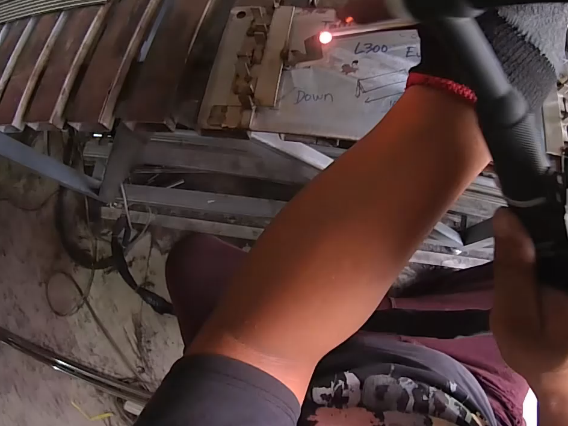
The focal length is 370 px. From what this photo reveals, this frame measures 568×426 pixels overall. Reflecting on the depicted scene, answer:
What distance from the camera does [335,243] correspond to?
0.695 feet

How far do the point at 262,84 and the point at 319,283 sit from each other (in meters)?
0.17

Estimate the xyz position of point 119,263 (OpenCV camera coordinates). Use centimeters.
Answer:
(-49.9, 14.3, 103.4)

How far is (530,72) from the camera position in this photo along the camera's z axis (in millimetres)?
161

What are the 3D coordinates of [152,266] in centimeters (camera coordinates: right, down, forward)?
(-45.1, 17.3, 119.9)

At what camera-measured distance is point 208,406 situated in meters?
0.21

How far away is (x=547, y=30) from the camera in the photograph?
6.16 inches

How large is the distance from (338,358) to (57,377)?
1.34 m

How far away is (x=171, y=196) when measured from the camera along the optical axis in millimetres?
1195

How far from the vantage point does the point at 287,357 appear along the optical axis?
0.827 ft

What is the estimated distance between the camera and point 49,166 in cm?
95.0

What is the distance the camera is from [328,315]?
23.6 cm

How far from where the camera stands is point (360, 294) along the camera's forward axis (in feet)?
0.74

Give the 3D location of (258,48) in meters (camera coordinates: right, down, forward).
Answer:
(-0.026, -0.146, 0.307)
